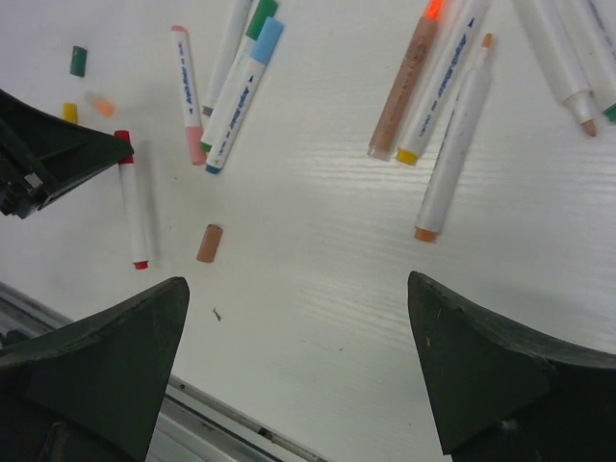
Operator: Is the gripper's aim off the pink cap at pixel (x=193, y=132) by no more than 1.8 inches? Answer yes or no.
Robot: No
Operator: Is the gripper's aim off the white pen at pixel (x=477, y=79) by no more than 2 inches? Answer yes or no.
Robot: No
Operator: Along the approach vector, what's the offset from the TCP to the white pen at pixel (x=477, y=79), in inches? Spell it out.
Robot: Four inches
